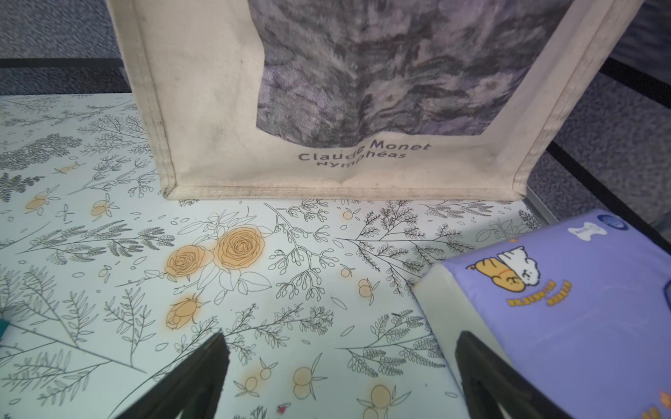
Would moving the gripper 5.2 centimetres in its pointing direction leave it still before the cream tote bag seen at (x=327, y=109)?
yes

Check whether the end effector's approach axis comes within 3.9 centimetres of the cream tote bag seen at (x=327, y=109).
no

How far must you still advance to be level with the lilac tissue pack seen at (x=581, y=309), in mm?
around 18 millimetres

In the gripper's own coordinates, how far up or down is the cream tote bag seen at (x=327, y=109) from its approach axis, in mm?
75 millimetres up

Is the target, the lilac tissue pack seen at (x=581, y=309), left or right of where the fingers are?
right

